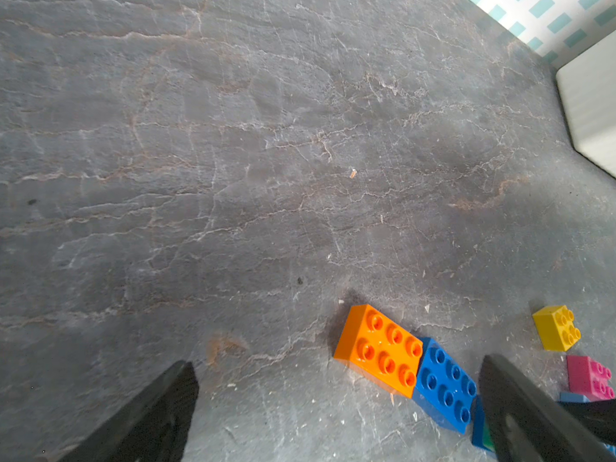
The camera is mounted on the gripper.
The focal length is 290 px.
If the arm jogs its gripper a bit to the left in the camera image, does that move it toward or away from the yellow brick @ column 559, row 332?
away from

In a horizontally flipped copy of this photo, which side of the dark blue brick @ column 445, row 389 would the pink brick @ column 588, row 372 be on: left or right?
left

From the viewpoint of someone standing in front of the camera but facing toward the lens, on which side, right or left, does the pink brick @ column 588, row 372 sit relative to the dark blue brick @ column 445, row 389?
left

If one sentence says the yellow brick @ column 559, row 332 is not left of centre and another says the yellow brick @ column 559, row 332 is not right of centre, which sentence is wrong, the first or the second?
the second

